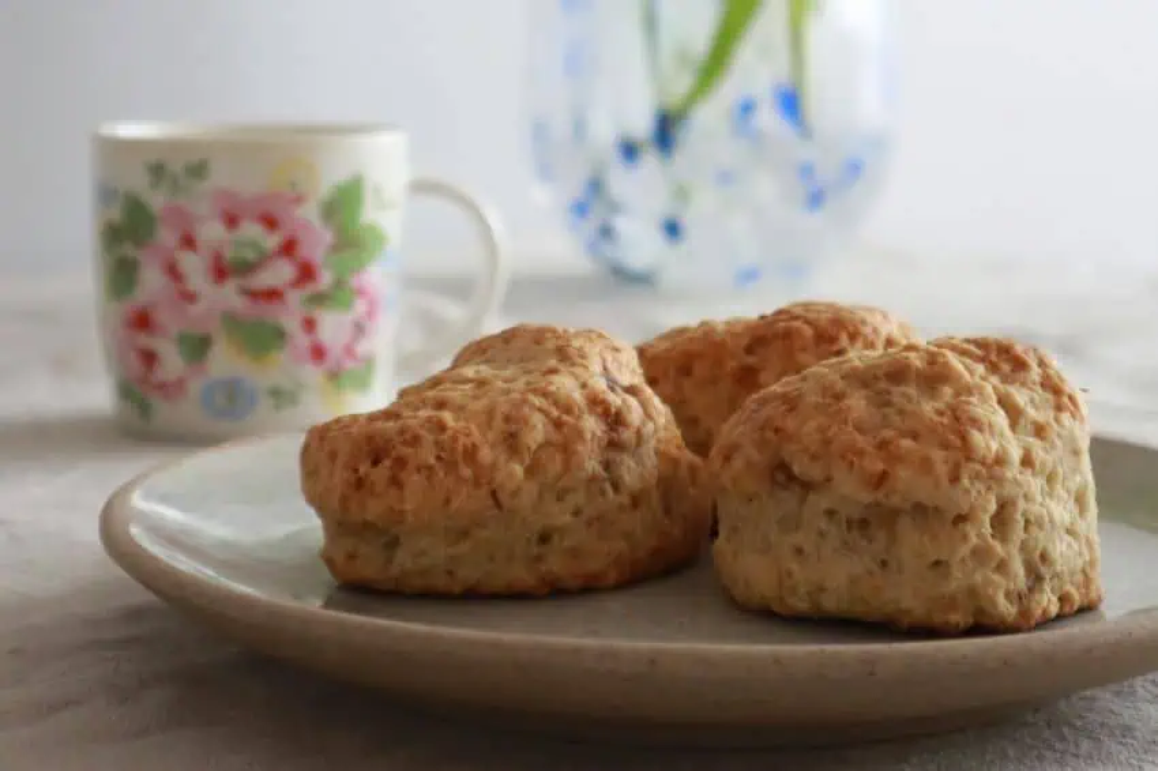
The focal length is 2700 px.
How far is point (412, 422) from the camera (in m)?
0.523
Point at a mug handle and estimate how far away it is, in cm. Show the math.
Pixel: (481, 289)
Edges: (451, 352), (476, 199)
Size in pixels = √((476 − 451)² + (352 − 199)²) = 155 px
Real size ≈ 4.5 cm
Distance = focal length × real size ÷ size in pixels = 2700 × 4.5 ÷ 155 = 78.4 cm
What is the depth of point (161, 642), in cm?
53.7
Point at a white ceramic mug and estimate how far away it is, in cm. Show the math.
Pixel: (262, 274)
Edges: (102, 290), (503, 249)
Size in pixels = √((503 − 102)² + (290 − 249)²) = 403 px
Real size ≈ 10.5 cm
Distance = focal length × real size ÷ size in pixels = 2700 × 10.5 ÷ 403 = 70.3 cm
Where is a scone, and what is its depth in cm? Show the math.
Pixel: (508, 476)
Edges: (307, 497), (699, 459)
Size in pixels = √((699 − 307)² + (497 − 459)²) = 394 px
Real size ≈ 7.6 cm
Distance = focal length × real size ÷ size in pixels = 2700 × 7.6 ÷ 394 = 52.1 cm
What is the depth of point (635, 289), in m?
0.896
